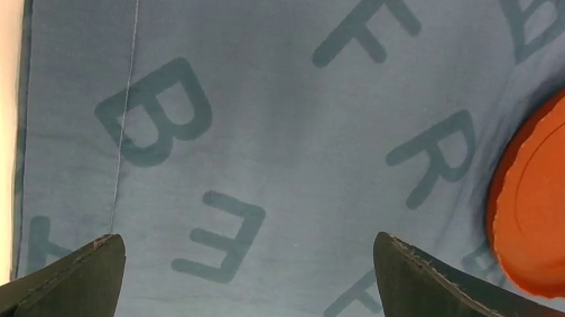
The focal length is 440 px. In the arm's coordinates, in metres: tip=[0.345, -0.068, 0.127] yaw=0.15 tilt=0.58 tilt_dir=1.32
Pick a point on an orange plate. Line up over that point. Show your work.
Orange plate: pixel (542, 213)
Going straight down, the gripper lands at: (202, 160)
Gap right in the image ≈ 0.246 m
Gap up in the image ≈ -0.058 m
Image right, in the arm's axes = (cos(yaw), sin(yaw)) = (cos(0.15), sin(0.15)) = (0.989, 0.149)
Image up, in the arm's axes = (-sin(yaw), cos(yaw)) = (-0.149, 0.989)
Move = gap right × image right + gap up × image up = 0.246 × (0.989, 0.149) + (-0.058) × (-0.149, 0.989) = (0.252, -0.021) m
New position = tip + move = (0.345, -0.068) + (0.252, -0.021) = (0.597, -0.089) m
Distance to move = √(0.252² + (-0.021)²) = 0.253 m
Lined up to begin with (within 0.02 m)? 0.253 ≥ 0.02, so no
